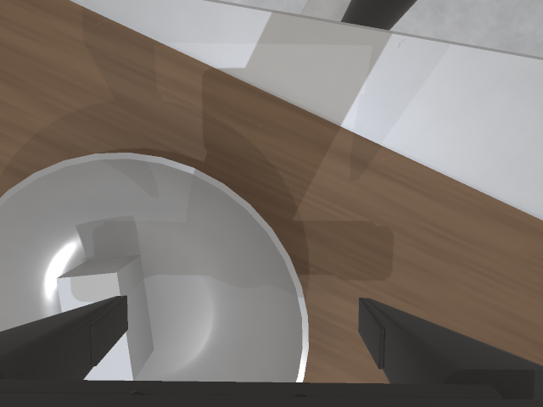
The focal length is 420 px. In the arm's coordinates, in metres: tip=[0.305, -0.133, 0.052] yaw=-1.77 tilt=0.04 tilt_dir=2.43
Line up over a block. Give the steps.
Block: at (105, 285)
Spot straight below the gripper: (251, 271)
Offset right in the image ≈ -0.069 m
Offset up in the image ≈ -0.001 m
Image right, in the arm's axes = (cos(yaw), sin(yaw)) = (cos(-1.77), sin(-1.77)) = (-0.198, -0.980)
Image up, in the arm's axes = (-sin(yaw), cos(yaw)) = (0.980, -0.198)
Move = offset right · image right + offset up · image up = -0.069 · (-0.198, -0.980) + (-0.001) · (0.980, -0.198) = (0.013, 0.068) m
New position = tip + move = (0.305, -0.133) + (0.013, 0.068) = (0.318, -0.065) m
Distance to move = √(0.013² + 0.068²) = 0.069 m
Already lined up (within 0.02 m)? 0.069 ≥ 0.02, so no
